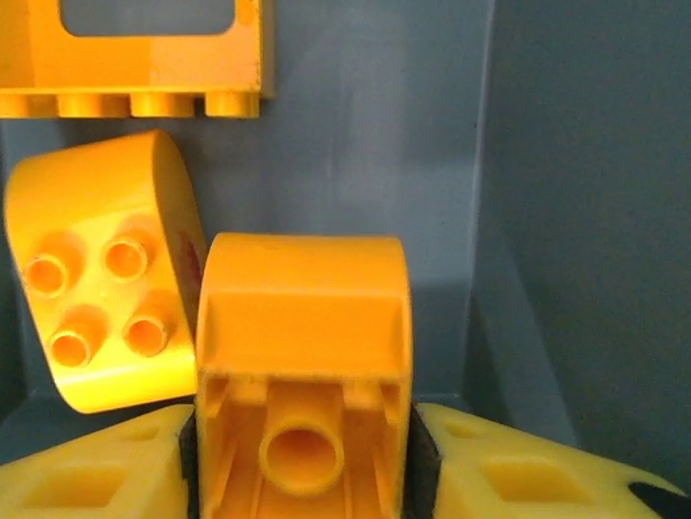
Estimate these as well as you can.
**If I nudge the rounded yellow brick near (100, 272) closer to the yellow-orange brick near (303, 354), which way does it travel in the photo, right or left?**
right

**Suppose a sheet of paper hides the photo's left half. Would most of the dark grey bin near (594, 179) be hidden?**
no

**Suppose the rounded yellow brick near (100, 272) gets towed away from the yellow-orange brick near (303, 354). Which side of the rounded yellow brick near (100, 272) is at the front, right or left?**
left

